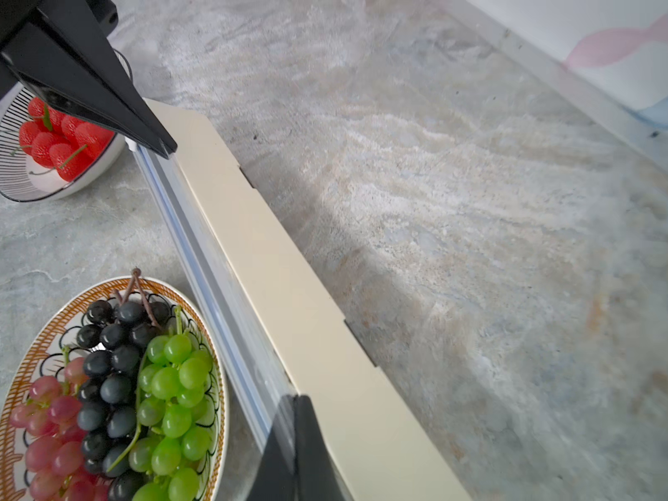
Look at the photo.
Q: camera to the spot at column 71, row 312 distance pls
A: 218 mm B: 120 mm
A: A: 218 mm
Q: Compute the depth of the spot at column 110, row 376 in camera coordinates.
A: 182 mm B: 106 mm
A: A: 182 mm
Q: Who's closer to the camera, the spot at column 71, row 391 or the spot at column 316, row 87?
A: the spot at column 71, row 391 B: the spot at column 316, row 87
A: A: the spot at column 71, row 391
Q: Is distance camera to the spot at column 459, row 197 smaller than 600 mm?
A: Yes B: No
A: A: Yes
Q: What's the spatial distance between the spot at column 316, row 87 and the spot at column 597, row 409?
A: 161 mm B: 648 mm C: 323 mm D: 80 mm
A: C: 323 mm
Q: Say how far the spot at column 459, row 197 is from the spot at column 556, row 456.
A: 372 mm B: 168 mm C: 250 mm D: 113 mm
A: B: 168 mm
